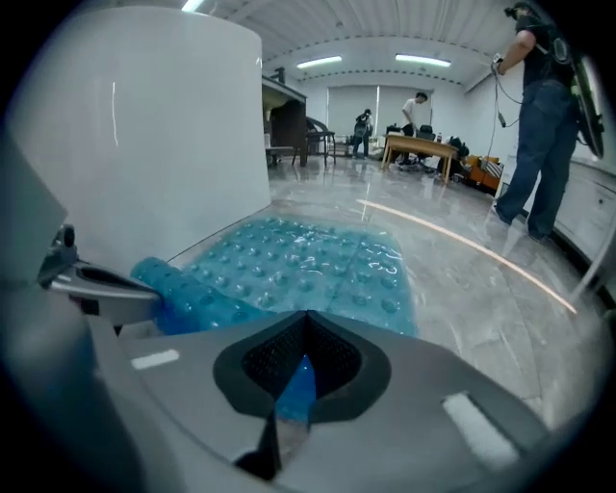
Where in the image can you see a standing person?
(538,116)

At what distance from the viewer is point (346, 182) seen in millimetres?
818

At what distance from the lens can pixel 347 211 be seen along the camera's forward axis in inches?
17.89

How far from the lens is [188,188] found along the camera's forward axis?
0.253 metres

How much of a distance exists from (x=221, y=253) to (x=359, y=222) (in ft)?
1.133

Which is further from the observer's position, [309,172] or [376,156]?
[376,156]

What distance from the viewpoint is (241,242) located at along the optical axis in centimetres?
30.8

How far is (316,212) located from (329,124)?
557.7cm

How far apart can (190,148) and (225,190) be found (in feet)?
0.437

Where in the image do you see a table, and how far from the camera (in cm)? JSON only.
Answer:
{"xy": [418, 143], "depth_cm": 129.1}

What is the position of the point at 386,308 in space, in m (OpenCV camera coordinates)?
(0.105, 0.091, 0.174)

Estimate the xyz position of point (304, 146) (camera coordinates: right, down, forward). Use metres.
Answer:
(-0.044, -1.015, 1.403)

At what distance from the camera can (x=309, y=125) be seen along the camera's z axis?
136.3cm

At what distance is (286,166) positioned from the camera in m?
1.551

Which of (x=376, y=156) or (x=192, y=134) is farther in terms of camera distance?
(x=376, y=156)

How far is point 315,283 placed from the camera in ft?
0.699

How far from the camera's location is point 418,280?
0.213 metres

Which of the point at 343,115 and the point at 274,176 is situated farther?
the point at 343,115

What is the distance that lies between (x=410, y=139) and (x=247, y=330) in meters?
2.177
